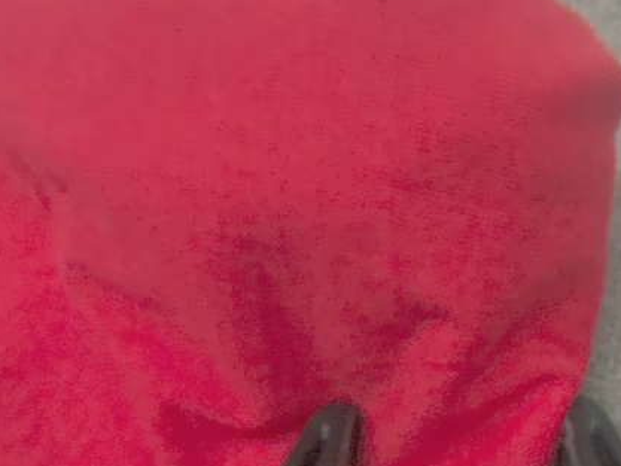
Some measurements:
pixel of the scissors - not found
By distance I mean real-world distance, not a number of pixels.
d(point (508,401), point (541,222)) - 0.024 metres
red garment position in the image - (90,285)
point (227,436) z-depth - 0.106 metres
